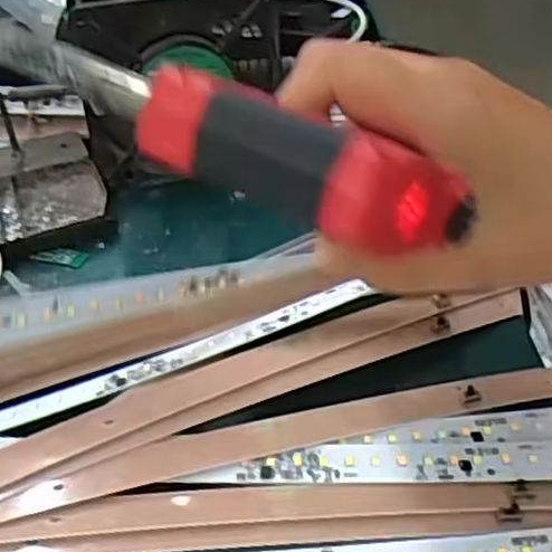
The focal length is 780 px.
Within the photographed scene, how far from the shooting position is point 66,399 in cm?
33.7

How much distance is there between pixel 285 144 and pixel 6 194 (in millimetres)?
312

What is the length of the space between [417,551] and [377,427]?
5.4 cm

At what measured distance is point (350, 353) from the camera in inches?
13.71

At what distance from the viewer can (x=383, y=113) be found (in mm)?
246

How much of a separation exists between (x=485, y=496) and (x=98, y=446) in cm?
14.6

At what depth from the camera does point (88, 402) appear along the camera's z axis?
33.0 cm

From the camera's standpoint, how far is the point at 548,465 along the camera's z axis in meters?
0.306

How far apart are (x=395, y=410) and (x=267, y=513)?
7.2cm

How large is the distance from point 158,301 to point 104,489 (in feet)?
0.269

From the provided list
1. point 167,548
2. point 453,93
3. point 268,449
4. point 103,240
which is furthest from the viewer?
point 103,240

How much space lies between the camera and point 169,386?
32.5cm

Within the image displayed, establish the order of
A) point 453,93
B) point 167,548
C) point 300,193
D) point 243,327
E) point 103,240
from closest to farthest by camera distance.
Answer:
point 300,193 → point 453,93 → point 167,548 → point 243,327 → point 103,240

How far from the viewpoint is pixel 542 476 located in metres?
0.303

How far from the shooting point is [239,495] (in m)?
0.292

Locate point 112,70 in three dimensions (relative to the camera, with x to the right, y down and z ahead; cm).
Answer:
(-5.1, -6.4, 24.0)

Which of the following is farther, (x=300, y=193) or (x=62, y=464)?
(x=62, y=464)

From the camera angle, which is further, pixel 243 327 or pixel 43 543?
pixel 243 327

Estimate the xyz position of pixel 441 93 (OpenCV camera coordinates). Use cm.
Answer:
(5.3, -5.9, 24.9)

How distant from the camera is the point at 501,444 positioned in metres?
0.314

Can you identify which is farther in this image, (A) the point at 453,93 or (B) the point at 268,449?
(B) the point at 268,449

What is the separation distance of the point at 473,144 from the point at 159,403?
0.523ft

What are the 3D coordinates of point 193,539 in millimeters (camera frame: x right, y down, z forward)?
(-29, 91, 278)
